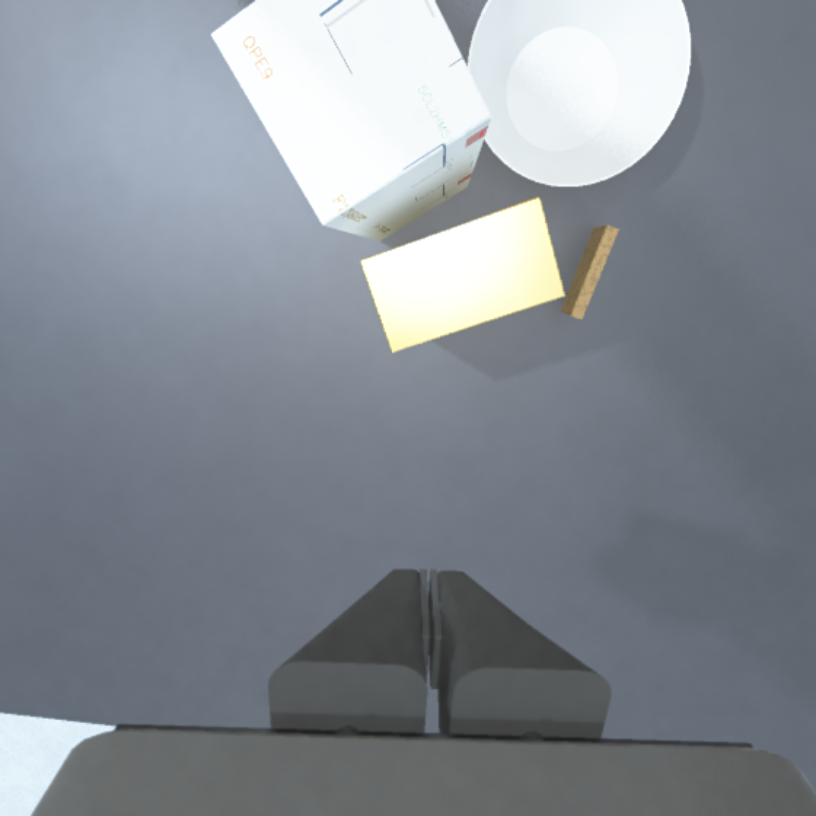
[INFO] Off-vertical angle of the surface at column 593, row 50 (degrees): 90°
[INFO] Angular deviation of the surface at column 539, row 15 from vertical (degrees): 35°
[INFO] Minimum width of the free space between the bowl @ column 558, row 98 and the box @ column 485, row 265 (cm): 2 centimeters
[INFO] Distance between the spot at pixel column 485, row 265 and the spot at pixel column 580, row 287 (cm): 11 centimeters
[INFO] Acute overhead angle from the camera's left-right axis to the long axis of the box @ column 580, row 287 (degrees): 72°
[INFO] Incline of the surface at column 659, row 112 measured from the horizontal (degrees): 60°
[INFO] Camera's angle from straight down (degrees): 16°
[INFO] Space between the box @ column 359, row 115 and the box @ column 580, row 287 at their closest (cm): 9 centimeters
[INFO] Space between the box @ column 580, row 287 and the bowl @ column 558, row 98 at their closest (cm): 3 centimeters
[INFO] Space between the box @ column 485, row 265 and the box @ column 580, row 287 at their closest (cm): 3 centimeters
